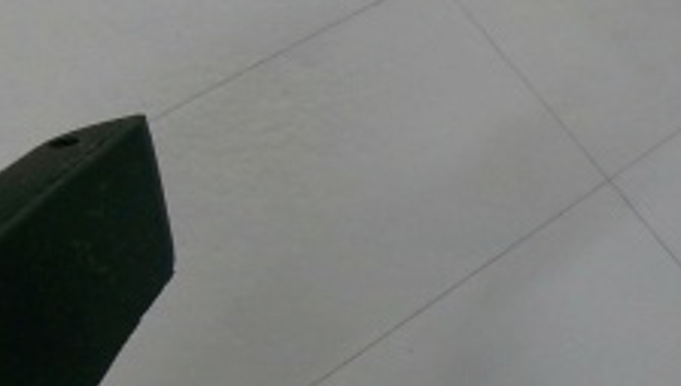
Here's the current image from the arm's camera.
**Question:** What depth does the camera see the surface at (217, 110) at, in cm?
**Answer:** I'd say 21 centimeters.

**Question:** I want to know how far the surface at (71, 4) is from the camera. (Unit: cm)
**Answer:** About 23 centimeters from the camera.

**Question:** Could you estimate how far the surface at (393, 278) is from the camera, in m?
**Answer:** Its depth is about 0.18 meters.

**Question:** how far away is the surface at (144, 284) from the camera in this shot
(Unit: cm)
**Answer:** The camera is 9 centimeters from the surface at (144, 284).

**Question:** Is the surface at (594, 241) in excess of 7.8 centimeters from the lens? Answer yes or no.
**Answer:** Yes

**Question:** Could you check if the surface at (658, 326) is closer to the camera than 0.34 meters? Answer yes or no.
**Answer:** Yes

